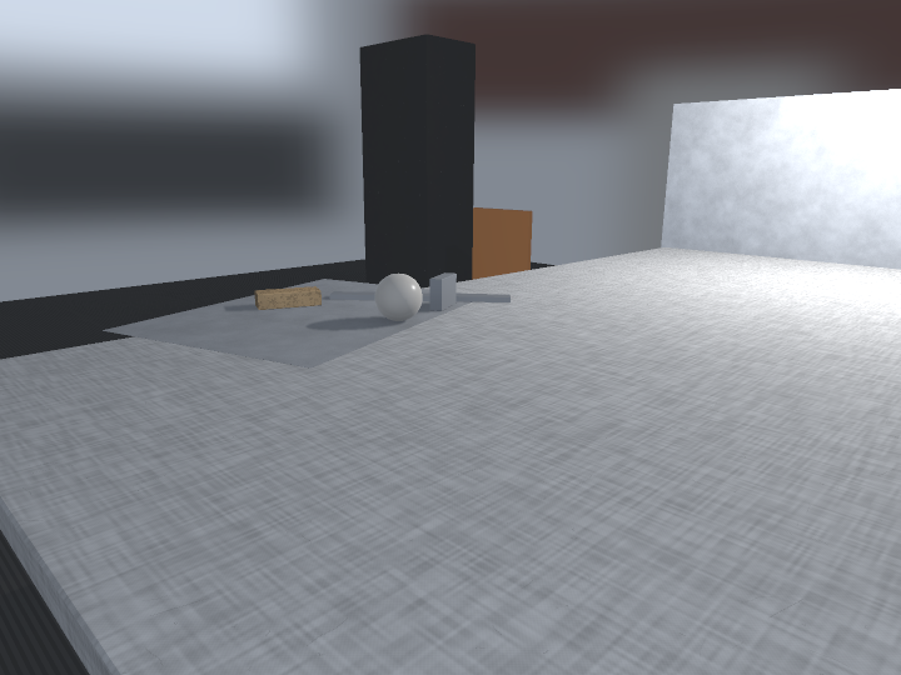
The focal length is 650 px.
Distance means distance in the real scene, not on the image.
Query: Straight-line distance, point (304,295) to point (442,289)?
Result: 214 mm
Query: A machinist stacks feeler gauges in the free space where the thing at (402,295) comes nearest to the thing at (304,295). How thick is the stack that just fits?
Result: 129 mm
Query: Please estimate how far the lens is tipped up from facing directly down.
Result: 75 degrees
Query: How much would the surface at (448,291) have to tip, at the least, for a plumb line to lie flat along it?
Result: 0 degrees
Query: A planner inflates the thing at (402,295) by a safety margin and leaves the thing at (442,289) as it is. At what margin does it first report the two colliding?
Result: 47 mm
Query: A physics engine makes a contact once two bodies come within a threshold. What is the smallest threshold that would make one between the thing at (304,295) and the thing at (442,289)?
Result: 172 mm
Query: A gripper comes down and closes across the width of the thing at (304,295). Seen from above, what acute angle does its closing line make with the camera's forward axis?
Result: 23 degrees
